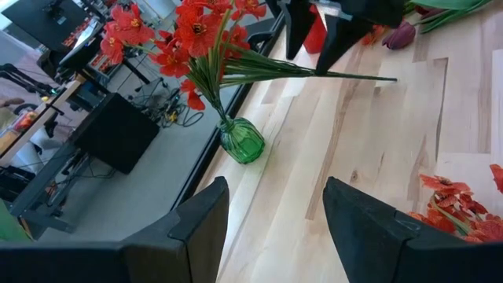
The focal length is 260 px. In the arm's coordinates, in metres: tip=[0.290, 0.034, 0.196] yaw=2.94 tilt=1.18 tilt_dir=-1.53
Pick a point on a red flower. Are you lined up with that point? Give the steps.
Red flower: pixel (196, 31)
Spot straight below the gripper: below the picture
Error right in the picture ~ -0.059 m
Error up in the picture ~ 0.181 m
Picture right, in the arm's axes = (cos(yaw), sin(yaw)) = (cos(2.94), sin(2.94)) = (-0.980, 0.200)
Picture up, in the arm's axes = (-sin(yaw), cos(yaw)) = (-0.200, -0.980)
Move = error right * picture right + error up * picture up = -0.059 * (-0.980, 0.200) + 0.181 * (-0.200, -0.980) = (0.022, -0.189) m
Goal = tip + move = (0.290, 0.034) + (0.022, -0.189) = (0.312, -0.155) m
Distance to move = sqrt(0.022**2 + (-0.189)**2) = 0.190 m
Lined up (within 0.02 m)? 0.190 >= 0.02, so no
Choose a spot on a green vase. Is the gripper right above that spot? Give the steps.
Green vase: pixel (241, 141)
Spot straight below the gripper: below the picture
Error right in the picture ~ -0.124 m
Error up in the picture ~ 0.225 m
Picture right, in the arm's axes = (cos(yaw), sin(yaw)) = (cos(2.94), sin(2.94)) = (-0.980, 0.200)
Picture up, in the arm's axes = (-sin(yaw), cos(yaw)) = (-0.200, -0.980)
Move = error right * picture right + error up * picture up = -0.124 * (-0.980, 0.200) + 0.225 * (-0.200, -0.980) = (0.077, -0.245) m
Goal = tip + move = (0.290, 0.034) + (0.077, -0.245) = (0.367, -0.211) m
Distance to move = sqrt(0.077**2 + (-0.245)**2) = 0.257 m
Lined up (within 0.02 m)? 0.257 >= 0.02, so no
